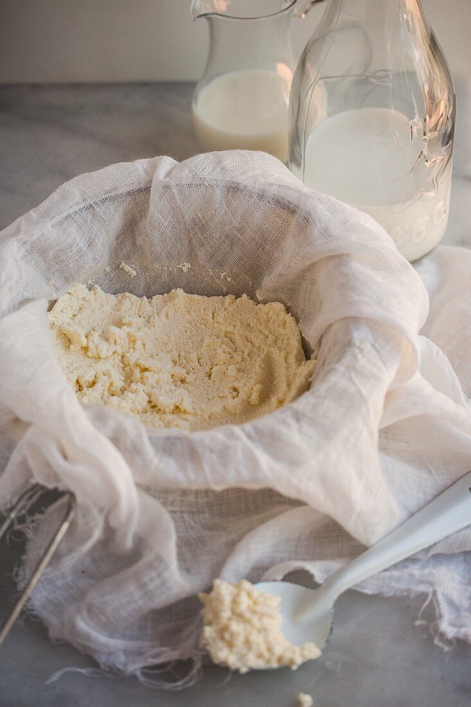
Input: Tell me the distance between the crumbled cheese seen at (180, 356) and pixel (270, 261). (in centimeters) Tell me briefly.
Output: Looks like 7.6cm.
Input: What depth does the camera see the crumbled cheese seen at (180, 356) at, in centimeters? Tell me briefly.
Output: Looks like 69.9cm.
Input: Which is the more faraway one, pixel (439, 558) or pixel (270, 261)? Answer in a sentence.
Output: Pixel (270, 261) lies farther out.
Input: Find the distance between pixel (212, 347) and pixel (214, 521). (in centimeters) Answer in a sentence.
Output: It comes to 12.4cm.
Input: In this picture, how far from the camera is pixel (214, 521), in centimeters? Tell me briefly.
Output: Around 61.4cm.
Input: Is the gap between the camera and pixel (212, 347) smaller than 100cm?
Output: yes
